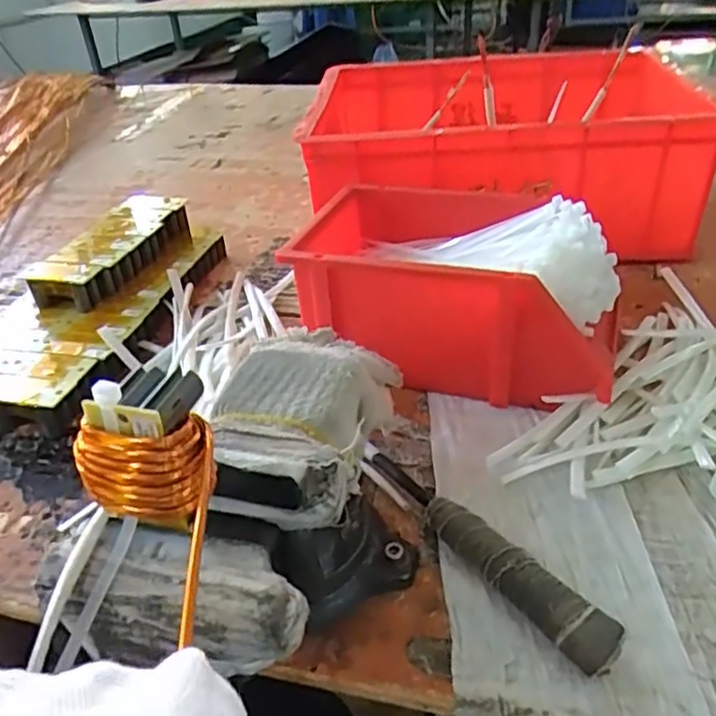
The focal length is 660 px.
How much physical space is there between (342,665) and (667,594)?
185 millimetres

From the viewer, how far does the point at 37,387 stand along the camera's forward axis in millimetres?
522

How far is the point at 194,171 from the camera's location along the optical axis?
1022 mm

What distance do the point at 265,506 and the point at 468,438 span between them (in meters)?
0.22

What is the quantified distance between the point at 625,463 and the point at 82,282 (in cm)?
47.8

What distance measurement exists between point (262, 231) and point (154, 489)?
615 millimetres

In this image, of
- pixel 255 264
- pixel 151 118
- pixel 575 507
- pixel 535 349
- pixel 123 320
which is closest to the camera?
pixel 575 507

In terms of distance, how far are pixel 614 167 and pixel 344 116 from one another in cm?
36.4

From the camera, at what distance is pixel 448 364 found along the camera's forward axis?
505 millimetres

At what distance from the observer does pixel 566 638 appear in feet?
1.08

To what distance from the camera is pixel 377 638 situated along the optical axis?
36.2 cm

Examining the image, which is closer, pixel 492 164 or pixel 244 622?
pixel 244 622

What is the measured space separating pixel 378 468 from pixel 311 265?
0.15 metres

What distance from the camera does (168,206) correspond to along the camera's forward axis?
0.72 meters

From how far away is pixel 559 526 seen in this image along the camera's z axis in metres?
0.41

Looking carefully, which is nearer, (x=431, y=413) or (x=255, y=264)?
(x=431, y=413)

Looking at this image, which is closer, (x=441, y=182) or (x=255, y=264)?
(x=441, y=182)

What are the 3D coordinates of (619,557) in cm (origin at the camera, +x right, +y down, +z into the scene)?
(15.4, 11.7, 38.7)

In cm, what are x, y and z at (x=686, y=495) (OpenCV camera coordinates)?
(21.2, 8.9, 42.7)

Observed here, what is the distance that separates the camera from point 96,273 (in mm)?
606

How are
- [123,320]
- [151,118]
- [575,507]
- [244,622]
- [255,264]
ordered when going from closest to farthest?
[244,622], [575,507], [123,320], [255,264], [151,118]

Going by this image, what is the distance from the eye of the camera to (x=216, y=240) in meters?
0.73

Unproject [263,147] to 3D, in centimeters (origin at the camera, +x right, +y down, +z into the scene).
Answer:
(-15.5, -34.7, 108.8)
